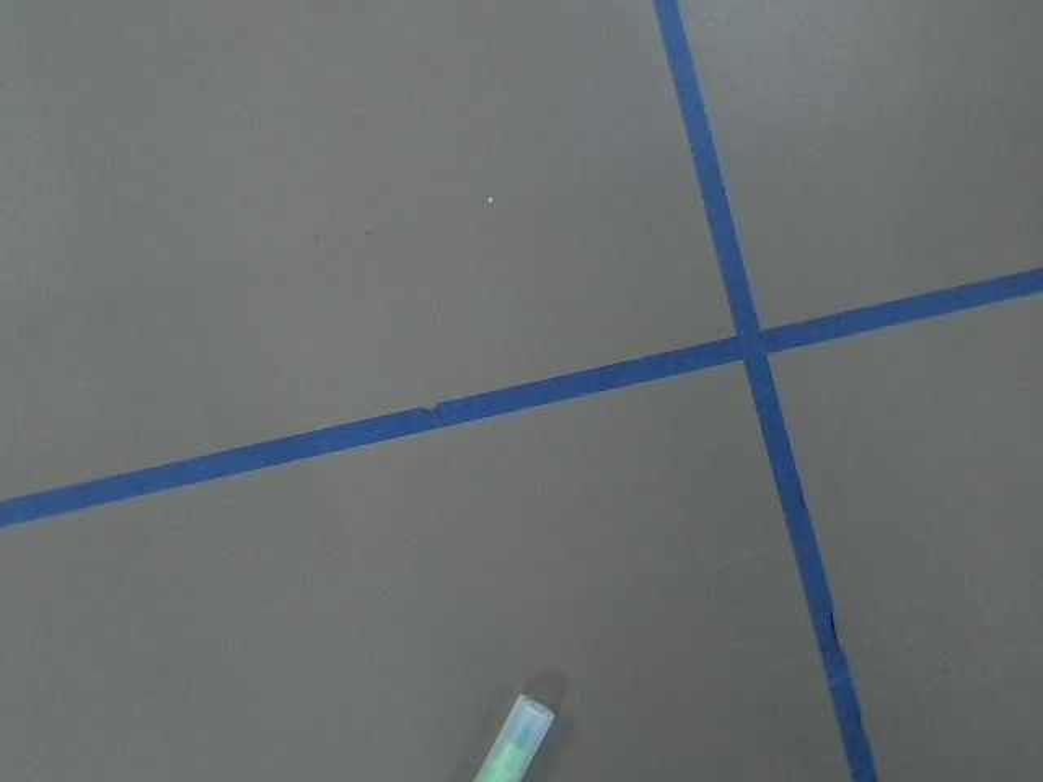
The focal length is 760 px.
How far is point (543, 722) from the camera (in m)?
0.285
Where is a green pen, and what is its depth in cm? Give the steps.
Position in the image: (530, 717)
Endpoints: (497, 736), (533, 755)
Span in pixels = sqrt((533 - 497)^2 + (755 - 736)^2) = 41 px
Actual span: about 1.5 cm
Distance = focal length * actual span / span in pixels = 760 * 1.5 / 41 = 27.8 cm
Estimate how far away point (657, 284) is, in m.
0.313
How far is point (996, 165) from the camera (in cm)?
32.3
